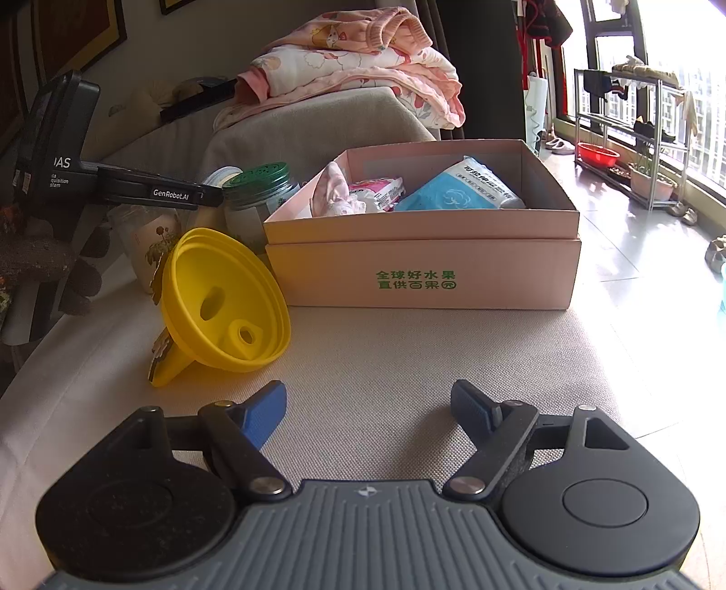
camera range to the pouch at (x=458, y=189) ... 225 mm
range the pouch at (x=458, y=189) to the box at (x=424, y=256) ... 70 mm
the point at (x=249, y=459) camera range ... 65 mm
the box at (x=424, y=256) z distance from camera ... 193 mm
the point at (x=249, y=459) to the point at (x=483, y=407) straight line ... 71 mm
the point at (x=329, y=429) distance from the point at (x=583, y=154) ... 2620 mm
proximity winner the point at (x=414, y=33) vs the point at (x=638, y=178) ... The point at (x=414, y=33)
